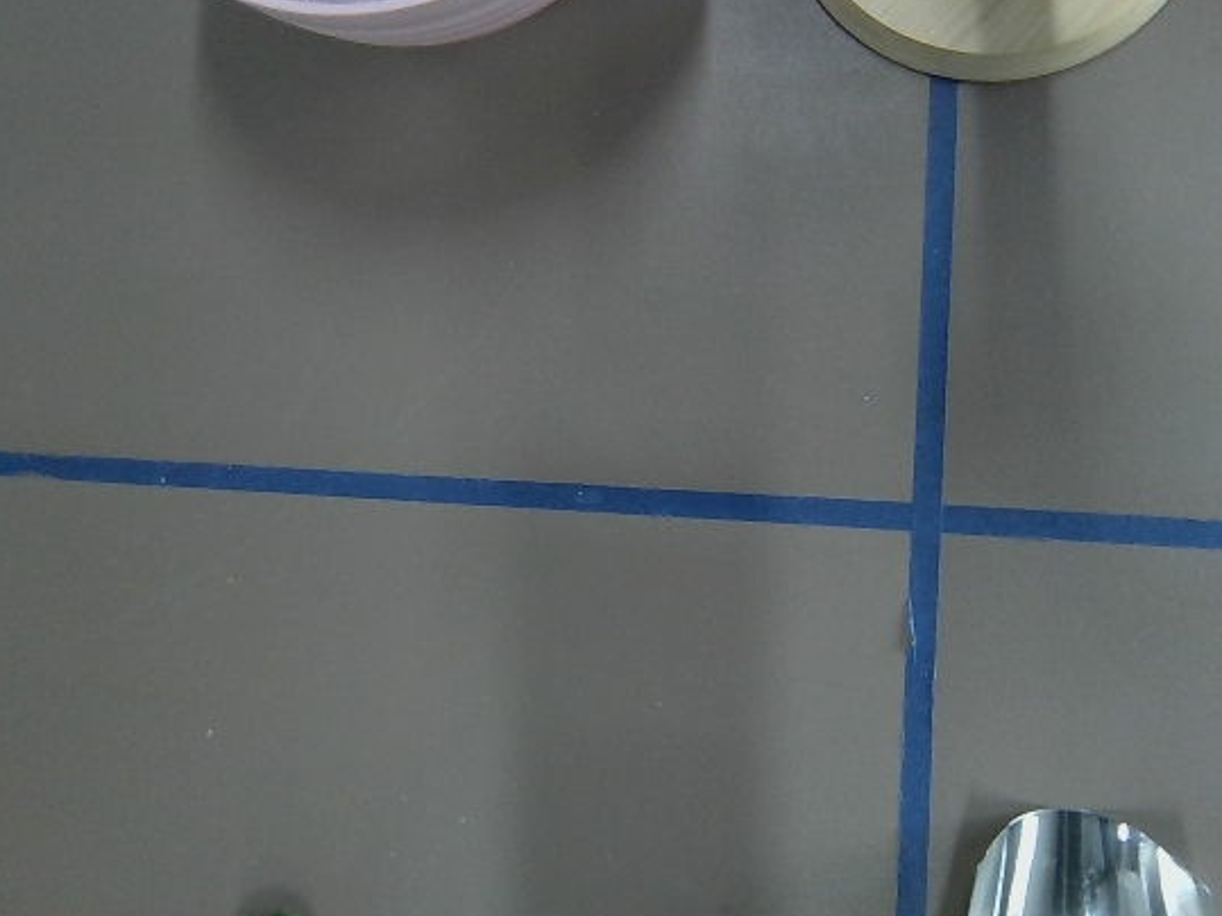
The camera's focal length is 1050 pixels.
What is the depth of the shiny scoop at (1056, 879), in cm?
33.1
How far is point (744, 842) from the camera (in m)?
0.36
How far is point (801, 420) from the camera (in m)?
0.38
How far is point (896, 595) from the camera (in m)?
0.36
